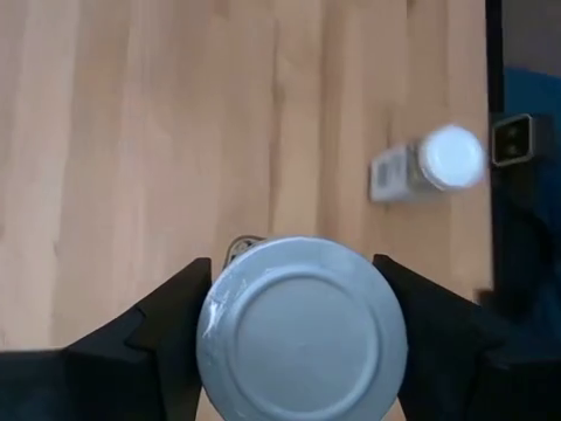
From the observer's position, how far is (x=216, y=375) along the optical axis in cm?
7.7

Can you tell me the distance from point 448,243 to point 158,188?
29.0 cm

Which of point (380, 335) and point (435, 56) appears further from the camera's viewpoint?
point (435, 56)

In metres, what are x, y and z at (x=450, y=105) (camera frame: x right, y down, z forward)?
(0.177, -0.110, 0.411)

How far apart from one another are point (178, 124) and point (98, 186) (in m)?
0.09

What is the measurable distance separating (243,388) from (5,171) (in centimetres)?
34.3

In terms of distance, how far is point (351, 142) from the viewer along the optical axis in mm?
384

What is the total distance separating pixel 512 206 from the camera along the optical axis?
0.41 meters

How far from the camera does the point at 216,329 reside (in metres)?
0.08

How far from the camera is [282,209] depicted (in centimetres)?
36.2

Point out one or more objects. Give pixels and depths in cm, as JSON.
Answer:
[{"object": "white-lidded seasoning jar", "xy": [450, 158], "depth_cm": 28.1}]

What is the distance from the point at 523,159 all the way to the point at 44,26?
1.531 feet

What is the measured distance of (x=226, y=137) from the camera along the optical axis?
0.36 m

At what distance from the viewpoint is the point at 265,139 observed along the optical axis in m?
0.37

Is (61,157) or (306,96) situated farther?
(306,96)

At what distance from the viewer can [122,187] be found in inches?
13.17

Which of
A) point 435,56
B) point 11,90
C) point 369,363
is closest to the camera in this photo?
point 369,363

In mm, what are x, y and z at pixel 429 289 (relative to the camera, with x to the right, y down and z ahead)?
(32, 17, 85)
